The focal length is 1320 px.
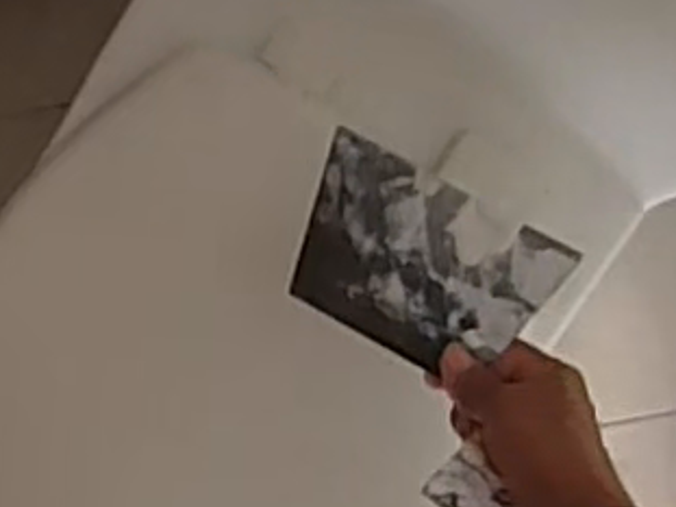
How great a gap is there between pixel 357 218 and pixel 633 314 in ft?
2.245

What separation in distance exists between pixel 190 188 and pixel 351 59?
13.6cm

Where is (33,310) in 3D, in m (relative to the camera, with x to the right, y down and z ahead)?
(-0.202, 0.038, 0.865)

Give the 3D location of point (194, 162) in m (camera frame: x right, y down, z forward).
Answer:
(-0.094, -0.060, 0.855)

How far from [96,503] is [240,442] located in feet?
0.346

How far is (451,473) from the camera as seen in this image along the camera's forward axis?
687 millimetres

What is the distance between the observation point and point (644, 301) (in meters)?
1.368

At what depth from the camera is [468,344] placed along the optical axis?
2.462 feet

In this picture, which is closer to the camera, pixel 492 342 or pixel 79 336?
pixel 492 342

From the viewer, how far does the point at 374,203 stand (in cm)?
75.4

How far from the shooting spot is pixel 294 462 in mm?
873

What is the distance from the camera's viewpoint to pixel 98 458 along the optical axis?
0.874 m

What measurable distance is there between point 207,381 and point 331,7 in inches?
10.14

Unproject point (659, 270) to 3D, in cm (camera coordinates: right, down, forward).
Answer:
(32.2, 1.7, 135.9)

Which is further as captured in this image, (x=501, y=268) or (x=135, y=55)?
(x=135, y=55)

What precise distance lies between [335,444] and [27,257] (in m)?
0.238

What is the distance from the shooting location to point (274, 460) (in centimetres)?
87.2

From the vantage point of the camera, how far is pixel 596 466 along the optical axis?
679 millimetres

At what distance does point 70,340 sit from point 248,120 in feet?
0.616

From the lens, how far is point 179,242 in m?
0.862

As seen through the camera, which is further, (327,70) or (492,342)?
(327,70)
